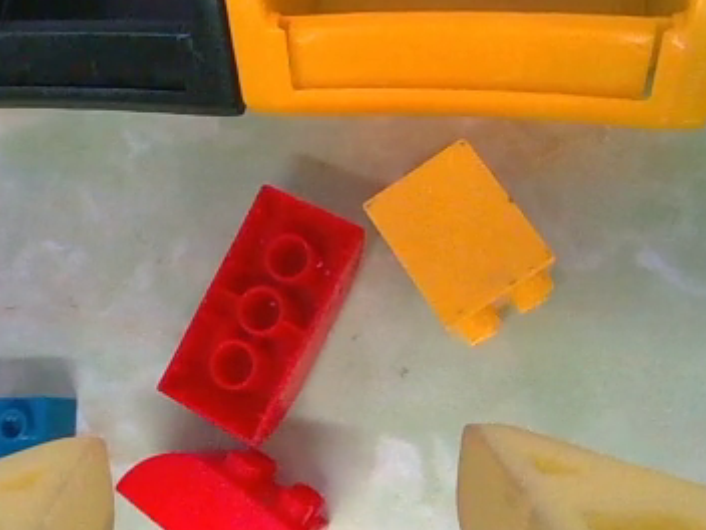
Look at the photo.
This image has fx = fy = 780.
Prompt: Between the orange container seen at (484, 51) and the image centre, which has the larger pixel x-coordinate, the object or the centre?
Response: the object

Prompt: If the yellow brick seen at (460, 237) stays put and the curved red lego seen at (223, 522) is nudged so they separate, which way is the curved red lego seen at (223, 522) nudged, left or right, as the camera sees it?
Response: left

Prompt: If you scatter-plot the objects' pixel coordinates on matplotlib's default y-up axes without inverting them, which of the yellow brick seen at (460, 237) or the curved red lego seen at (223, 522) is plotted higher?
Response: the curved red lego

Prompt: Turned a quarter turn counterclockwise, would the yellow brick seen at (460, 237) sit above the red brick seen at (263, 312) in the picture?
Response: yes

